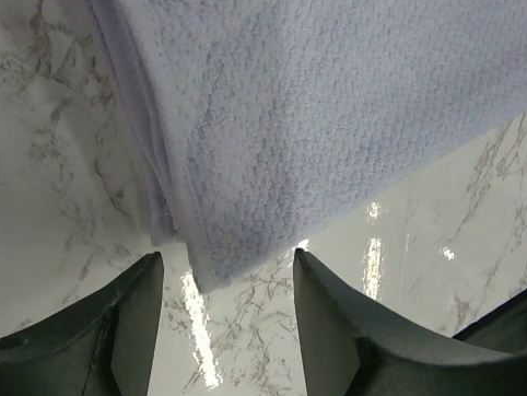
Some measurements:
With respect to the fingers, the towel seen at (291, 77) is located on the right.
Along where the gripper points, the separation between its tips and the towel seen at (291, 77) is 41 mm.
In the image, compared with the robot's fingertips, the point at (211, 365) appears lower.
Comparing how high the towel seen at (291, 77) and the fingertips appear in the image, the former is higher.
